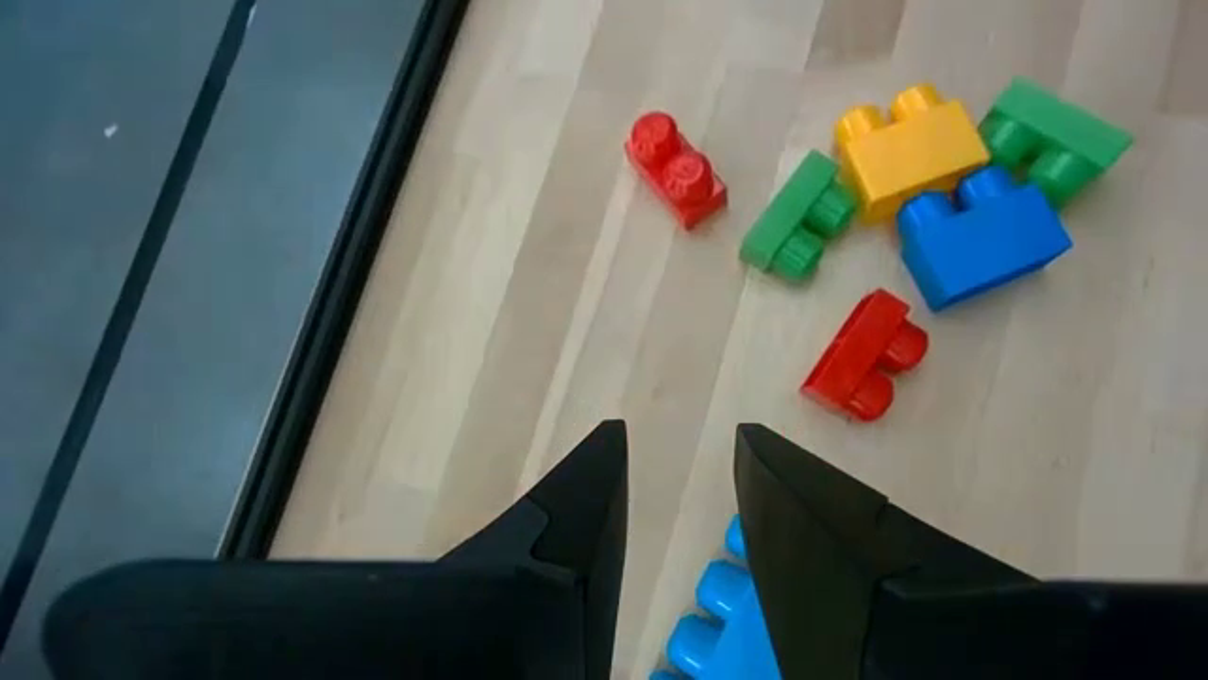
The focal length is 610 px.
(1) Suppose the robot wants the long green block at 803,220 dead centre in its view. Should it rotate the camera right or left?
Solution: right
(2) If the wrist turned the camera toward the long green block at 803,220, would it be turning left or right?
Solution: right
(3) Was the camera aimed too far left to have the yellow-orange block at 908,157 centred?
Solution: yes
